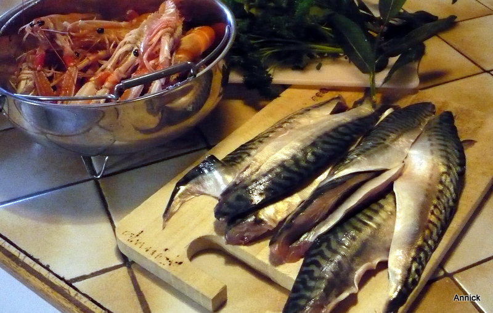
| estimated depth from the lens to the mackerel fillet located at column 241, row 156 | 28.3 inches |
